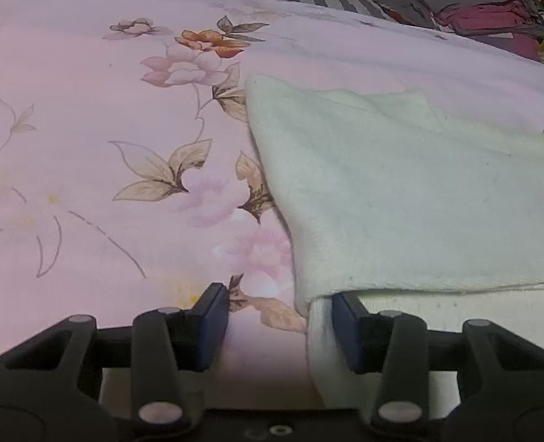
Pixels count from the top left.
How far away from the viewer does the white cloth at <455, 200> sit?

22 centimeters

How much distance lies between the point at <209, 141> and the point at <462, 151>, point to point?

17 centimeters

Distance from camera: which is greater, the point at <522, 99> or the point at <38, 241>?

the point at <522, 99>

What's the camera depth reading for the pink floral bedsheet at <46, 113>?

21 centimeters

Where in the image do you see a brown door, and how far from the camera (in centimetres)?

no brown door visible

